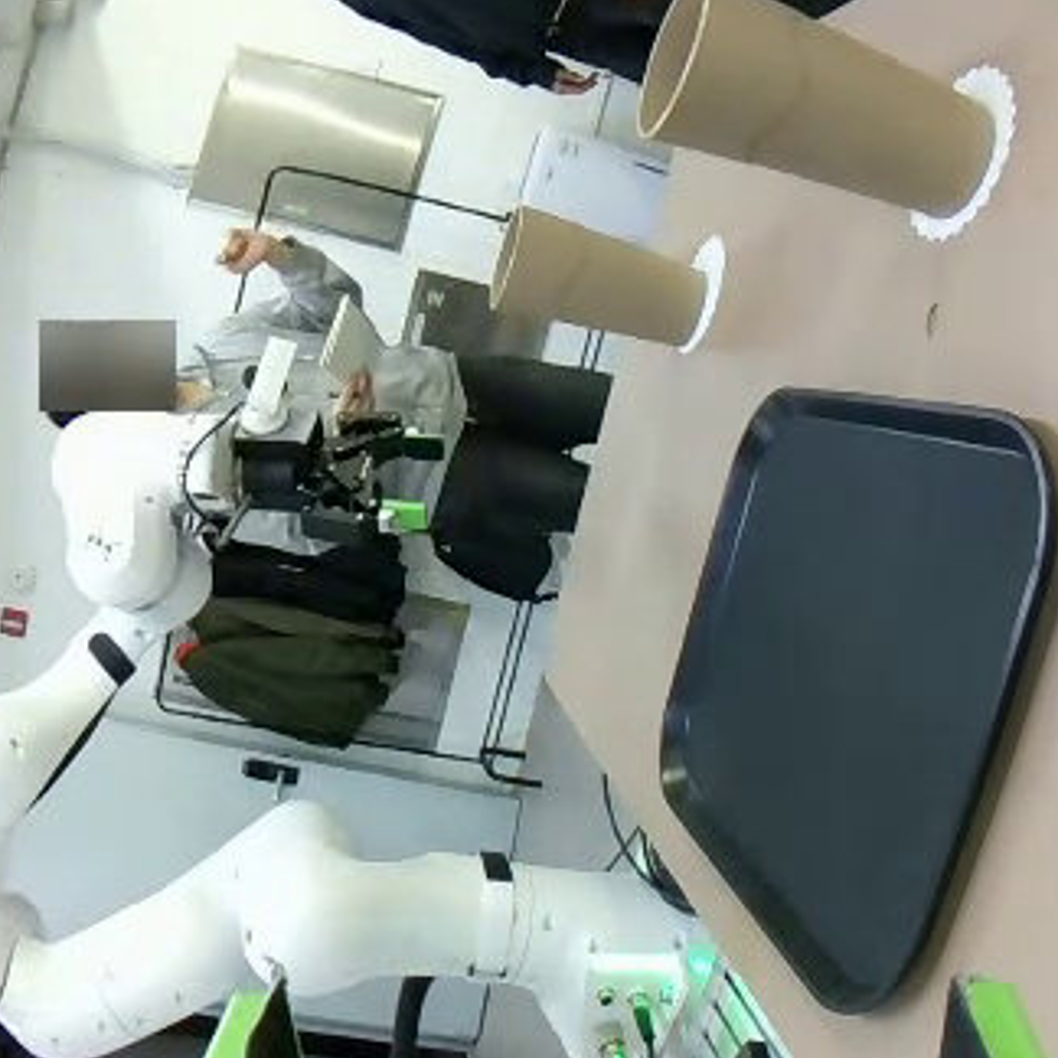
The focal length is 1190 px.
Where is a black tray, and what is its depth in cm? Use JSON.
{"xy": [886, 530], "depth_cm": 55.7}
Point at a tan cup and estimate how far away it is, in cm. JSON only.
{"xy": [755, 86], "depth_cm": 47.4}
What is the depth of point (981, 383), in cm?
49.8
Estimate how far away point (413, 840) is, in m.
4.609
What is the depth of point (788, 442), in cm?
68.8
